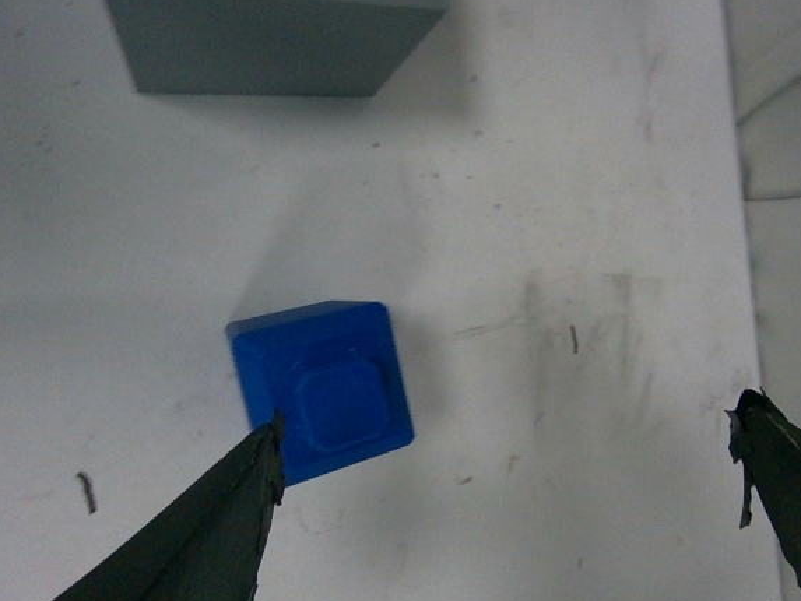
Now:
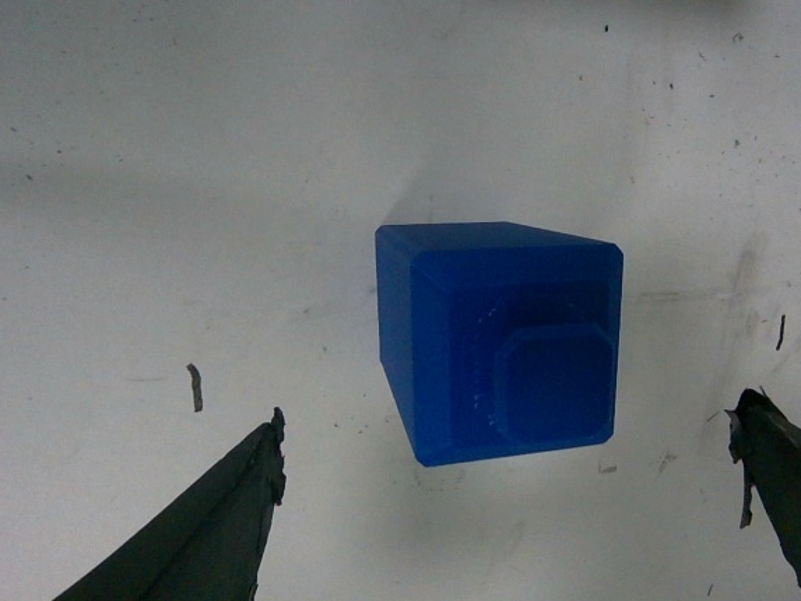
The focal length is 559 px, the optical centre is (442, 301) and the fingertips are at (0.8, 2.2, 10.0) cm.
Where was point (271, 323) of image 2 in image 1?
[149, 421]
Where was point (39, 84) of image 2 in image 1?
out of view
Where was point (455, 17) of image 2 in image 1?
[256, 157]
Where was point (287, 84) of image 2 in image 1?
[127, 227]
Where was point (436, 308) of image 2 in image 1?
[255, 372]
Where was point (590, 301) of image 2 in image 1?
[366, 344]
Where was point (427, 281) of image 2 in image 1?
[245, 354]
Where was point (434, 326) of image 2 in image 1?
[257, 387]
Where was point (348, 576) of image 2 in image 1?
out of view
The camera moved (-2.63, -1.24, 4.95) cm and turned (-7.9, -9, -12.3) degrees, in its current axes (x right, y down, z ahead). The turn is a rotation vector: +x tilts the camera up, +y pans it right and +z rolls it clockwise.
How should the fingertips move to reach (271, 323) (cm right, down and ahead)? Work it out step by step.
Match in image 1: (149, 421)
Lens distortion: small
Corrected for the turn = (149, 421) rotated by (7.9, 9, 12.3) degrees = (246, 287)
Shift in y = 287 - 323 = -36 px
Pixels from centre = 287 - 301 = -14 px
Depth = (focal length × move down - pixels from centre × move ahead) / shift = (559 × (-1.24) - (-14) × 4.95) / (-36) = (-693.16 - (-69.3)) / (-36) = -623.86 / (-36) = 17.3 cm
Right of the camera = (x - centre x) × depth / focal length = (271 - 442) × 17.3 / 559 = -5.3 cm
Down from the camera = (y - centre y) × depth / focal length = (323 - 301) × 17.3 / 559 = 0.7 cm
Offset = (right, down, depth) - fingertips = (-5.3, 0.7, 17.3) - (0.8, 2.2, 10.0) = (-6.1, -1.5, 7.3) cm
Between the fingers? no
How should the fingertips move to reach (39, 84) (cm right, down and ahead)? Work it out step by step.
Match in image 1: out of view, so can't triangulate
Estimated depth ≈ 14.6 cm
Right of the camera ≈ -10.7 cm
Down from the camera ≈ -5.8 cm
Offset = (right, down, depth) - fingertips = (-10.7, -5.8, 14.6) - (0.8, 2.2, 10.0) = (-11.5, -8.0, 4.6) cm
Between the fingers? no
